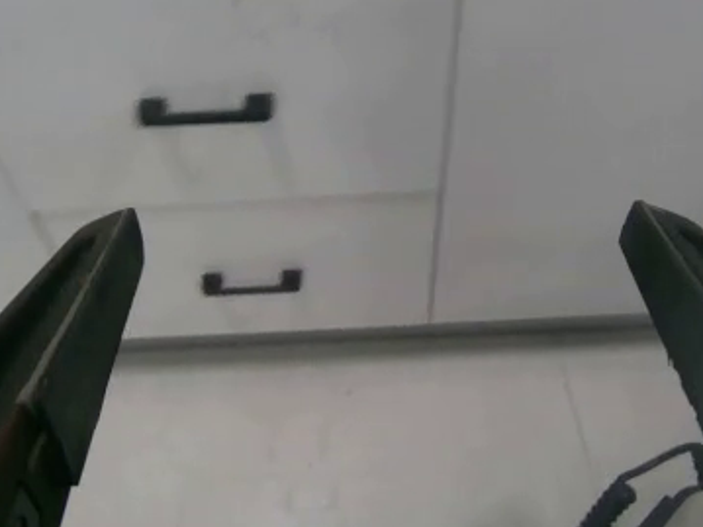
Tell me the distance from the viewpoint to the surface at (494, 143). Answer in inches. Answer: Depth: 21.5 inches.
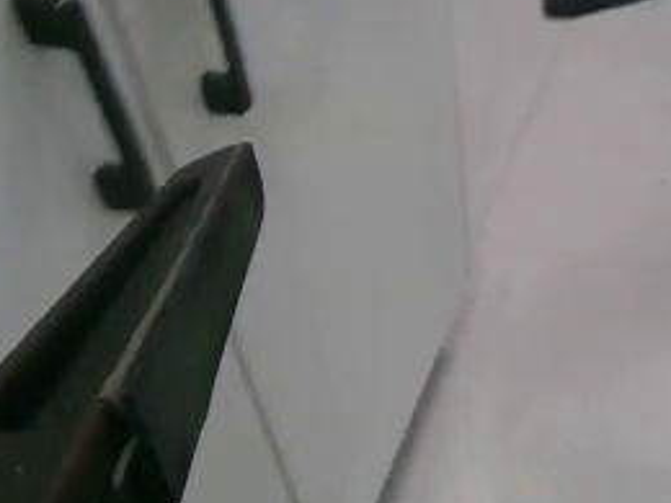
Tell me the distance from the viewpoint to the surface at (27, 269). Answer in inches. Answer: Depth: 14.7 inches.
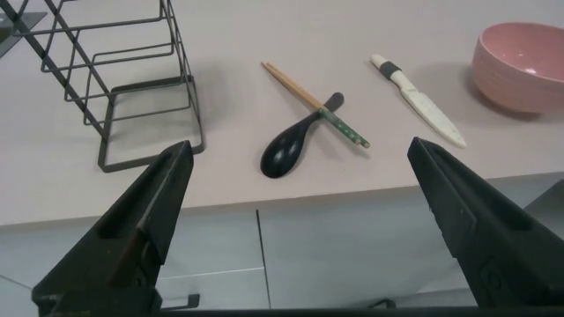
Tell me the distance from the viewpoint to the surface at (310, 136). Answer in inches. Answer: Depth: 14.1 inches.
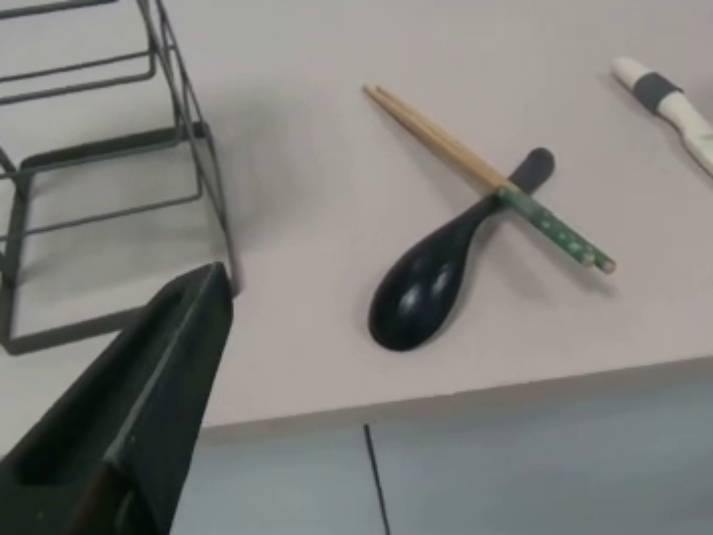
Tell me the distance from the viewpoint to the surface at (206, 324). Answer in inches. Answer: Depth: 4.7 inches.
